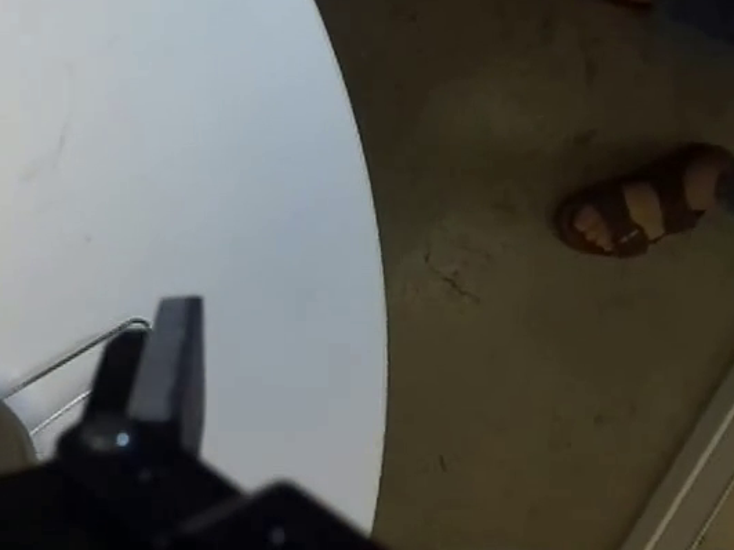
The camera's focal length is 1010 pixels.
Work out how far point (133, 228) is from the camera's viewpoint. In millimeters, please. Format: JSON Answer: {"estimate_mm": 455}
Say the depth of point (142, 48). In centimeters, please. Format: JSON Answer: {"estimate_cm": 44.2}
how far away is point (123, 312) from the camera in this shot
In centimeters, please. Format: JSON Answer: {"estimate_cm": 46.1}
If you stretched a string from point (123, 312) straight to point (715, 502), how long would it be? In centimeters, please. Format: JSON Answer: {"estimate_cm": 126.5}
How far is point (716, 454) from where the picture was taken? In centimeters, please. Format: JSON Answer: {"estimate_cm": 150.7}
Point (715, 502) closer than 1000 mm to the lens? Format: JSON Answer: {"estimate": false}
